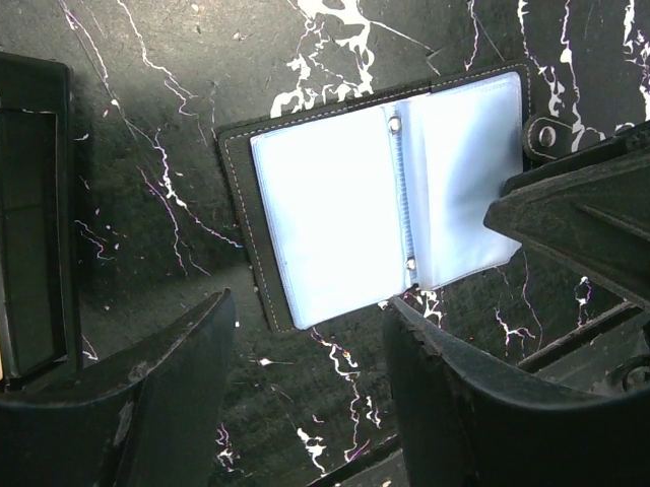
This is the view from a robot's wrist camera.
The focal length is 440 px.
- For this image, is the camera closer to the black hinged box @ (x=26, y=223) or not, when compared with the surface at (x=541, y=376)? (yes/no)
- yes
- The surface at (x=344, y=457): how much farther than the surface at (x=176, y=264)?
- ~0.073 meters
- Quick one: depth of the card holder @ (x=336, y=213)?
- ~0.204 meters
